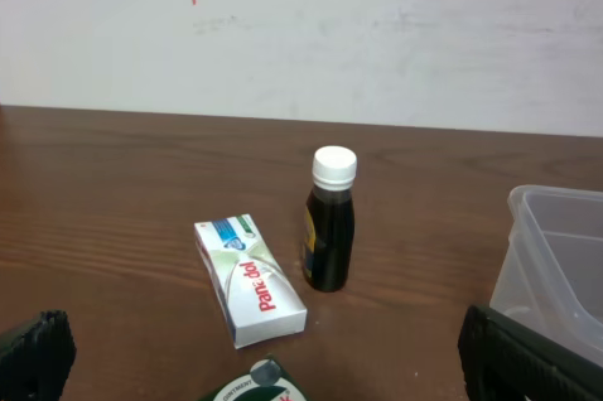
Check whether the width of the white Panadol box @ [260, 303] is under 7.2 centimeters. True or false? True.
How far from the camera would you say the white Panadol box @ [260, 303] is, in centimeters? 27.6 centimeters.
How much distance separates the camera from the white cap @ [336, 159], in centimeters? 27.6 centimeters.
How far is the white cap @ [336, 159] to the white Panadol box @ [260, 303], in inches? 4.3 inches.
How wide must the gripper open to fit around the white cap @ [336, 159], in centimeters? 2.8 centimeters.
